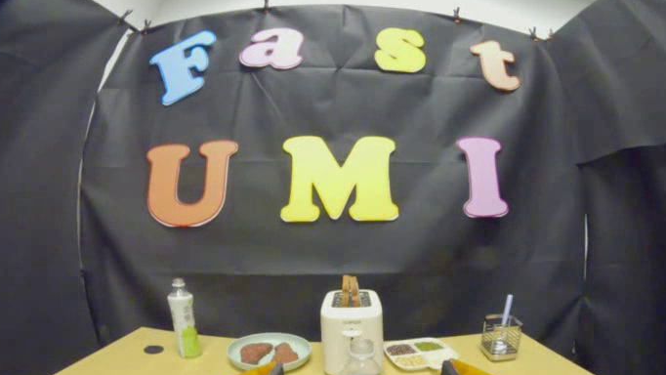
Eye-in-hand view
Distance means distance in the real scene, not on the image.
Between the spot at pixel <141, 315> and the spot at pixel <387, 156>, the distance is 94.9 cm.
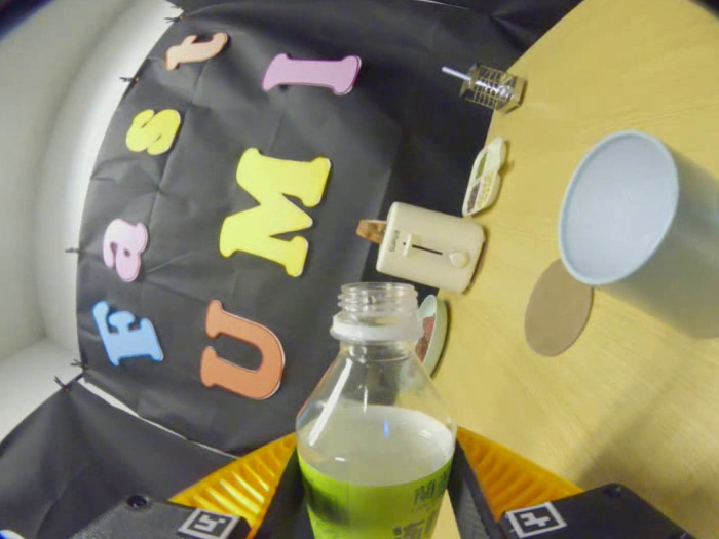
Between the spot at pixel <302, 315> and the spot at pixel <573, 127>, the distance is 75.9 cm.
